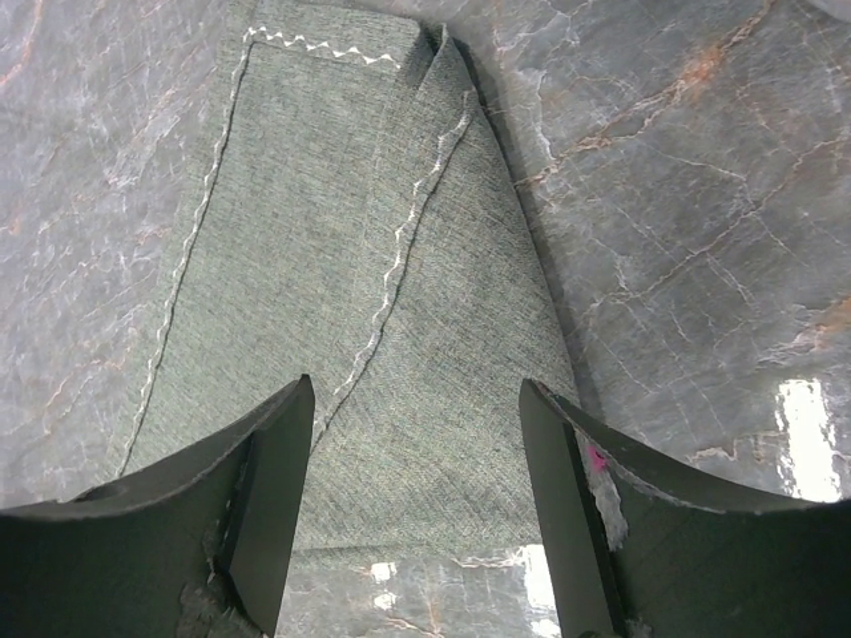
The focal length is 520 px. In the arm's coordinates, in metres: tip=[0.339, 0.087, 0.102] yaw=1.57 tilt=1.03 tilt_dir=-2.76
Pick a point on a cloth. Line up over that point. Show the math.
Cloth: pixel (350, 249)
Going straight down, the gripper lands at: (517, 379)
Error right in the image ≈ -0.095 m
Error up in the image ≈ 0.066 m
Image right, in the arm's axes = (cos(yaw), sin(yaw)) = (cos(1.57), sin(1.57)) = (0.001, 1.000)
Image up, in the arm's axes = (-sin(yaw), cos(yaw)) = (-1.000, 0.001)
Move = error right * image right + error up * image up = -0.095 * (0.001, 1.000) + 0.066 * (-1.000, 0.001) = (-0.066, -0.095) m
Target = tip + move = (0.339, 0.087) + (-0.066, -0.095) = (0.273, -0.008) m
Length of the move = sqrt((-0.066)^2 + (-0.095)^2) = 0.116 m
Already lined up (within 0.02 m)? 0.116 >= 0.02, so no
